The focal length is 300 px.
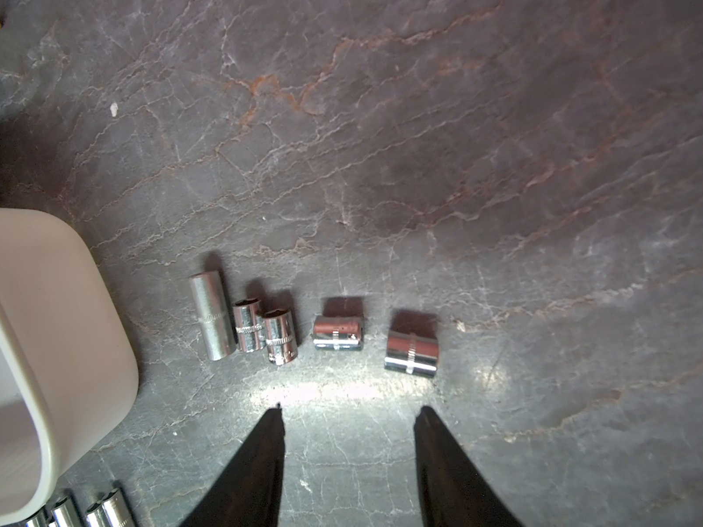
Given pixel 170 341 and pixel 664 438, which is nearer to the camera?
pixel 664 438

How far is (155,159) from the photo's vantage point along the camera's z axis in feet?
0.572

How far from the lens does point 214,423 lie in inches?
7.83

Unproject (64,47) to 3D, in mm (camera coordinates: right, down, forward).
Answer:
(-175, -123, 175)

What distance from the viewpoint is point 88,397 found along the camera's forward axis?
161 mm

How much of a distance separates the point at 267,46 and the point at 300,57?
0.062 ft

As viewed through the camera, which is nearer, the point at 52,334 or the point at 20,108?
the point at 52,334

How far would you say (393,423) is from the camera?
0.579 ft

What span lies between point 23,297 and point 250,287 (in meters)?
0.109

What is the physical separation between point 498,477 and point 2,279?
0.275 metres

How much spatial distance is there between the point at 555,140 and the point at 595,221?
40mm

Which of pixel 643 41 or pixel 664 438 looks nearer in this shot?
pixel 643 41

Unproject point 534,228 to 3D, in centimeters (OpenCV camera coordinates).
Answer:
(8.9, -1.6, 14.5)

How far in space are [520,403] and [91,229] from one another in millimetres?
278

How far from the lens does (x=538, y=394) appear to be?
15.9cm

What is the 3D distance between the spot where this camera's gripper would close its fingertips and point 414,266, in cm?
8.7

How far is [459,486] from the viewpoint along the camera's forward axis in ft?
0.212

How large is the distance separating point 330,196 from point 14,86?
0.725 ft

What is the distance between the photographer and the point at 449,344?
16.3 cm

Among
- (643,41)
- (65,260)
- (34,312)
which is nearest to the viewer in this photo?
(643,41)

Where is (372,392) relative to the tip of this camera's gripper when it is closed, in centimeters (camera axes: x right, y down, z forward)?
(1.4, 2.1, 7.9)

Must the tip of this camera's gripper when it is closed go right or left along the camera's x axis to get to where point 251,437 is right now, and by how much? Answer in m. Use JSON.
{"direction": "left", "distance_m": 0.026}

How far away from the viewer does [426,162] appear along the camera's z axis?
5.88 inches

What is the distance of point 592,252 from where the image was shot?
0.143 m

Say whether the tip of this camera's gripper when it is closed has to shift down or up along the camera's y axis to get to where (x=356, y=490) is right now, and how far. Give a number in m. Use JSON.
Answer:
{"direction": "down", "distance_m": 0.084}

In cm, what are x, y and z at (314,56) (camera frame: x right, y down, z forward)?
(-1.9, -9.9, 15.1)

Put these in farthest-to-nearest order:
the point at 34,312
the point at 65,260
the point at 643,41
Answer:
the point at 65,260 > the point at 34,312 > the point at 643,41
